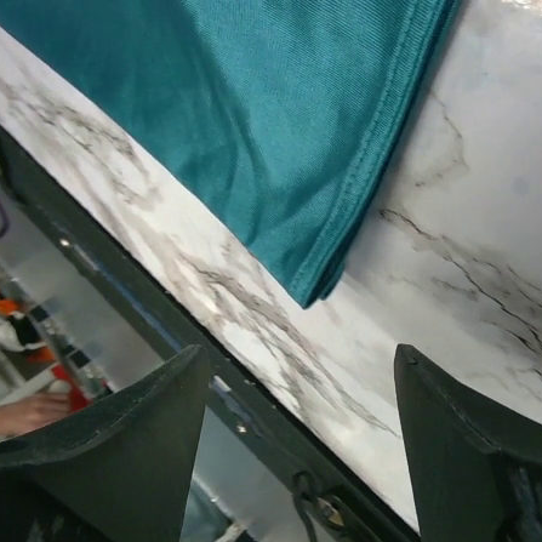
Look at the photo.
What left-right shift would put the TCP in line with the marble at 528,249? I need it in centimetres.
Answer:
Right: 6.0 cm.
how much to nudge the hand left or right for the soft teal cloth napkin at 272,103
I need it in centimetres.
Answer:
Left: 0.9 cm.
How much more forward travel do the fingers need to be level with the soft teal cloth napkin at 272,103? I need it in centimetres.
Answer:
Approximately 6.3 cm.
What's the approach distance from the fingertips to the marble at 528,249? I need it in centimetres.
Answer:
Approximately 0.7 cm.
